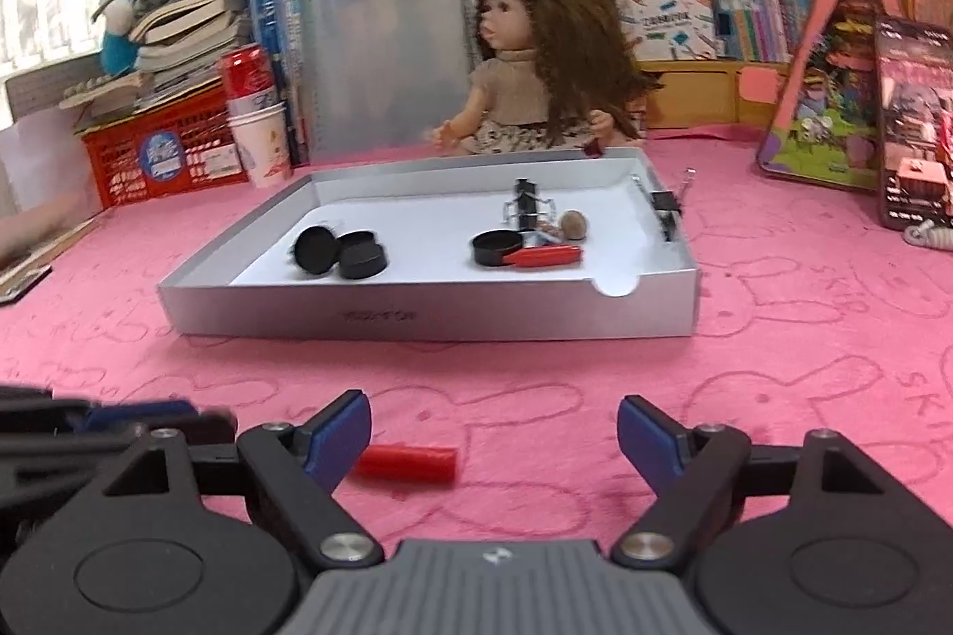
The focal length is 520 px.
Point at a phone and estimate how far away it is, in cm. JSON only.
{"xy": [905, 90], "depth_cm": 28.1}
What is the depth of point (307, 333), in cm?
25.8
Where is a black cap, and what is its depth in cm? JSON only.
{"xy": [315, 246], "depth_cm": 33.2}
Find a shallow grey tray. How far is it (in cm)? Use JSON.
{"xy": [445, 202], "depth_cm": 42.8}
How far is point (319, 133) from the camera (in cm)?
64.3
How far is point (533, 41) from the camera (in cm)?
48.2
